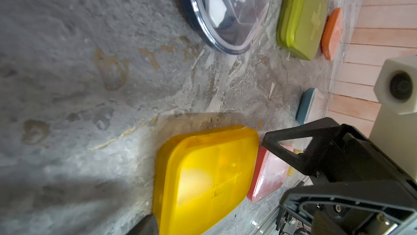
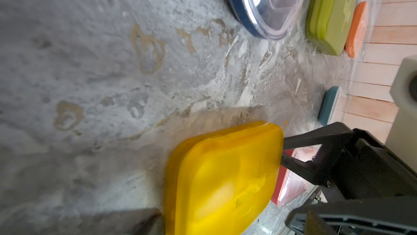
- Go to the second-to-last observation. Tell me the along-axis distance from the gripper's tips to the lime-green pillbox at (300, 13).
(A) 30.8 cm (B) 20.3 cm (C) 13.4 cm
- (C) 13.4 cm
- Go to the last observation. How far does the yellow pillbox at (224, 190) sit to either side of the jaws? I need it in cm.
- Left by 0.5 cm.
